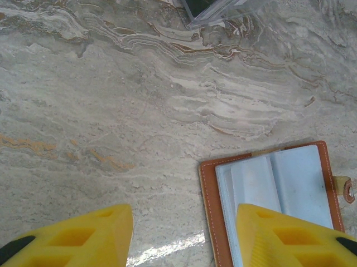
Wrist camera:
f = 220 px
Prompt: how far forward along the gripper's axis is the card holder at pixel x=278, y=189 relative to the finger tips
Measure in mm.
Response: 95 millimeters

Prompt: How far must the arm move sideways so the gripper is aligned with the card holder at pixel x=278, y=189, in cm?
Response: right: 9.0 centimeters

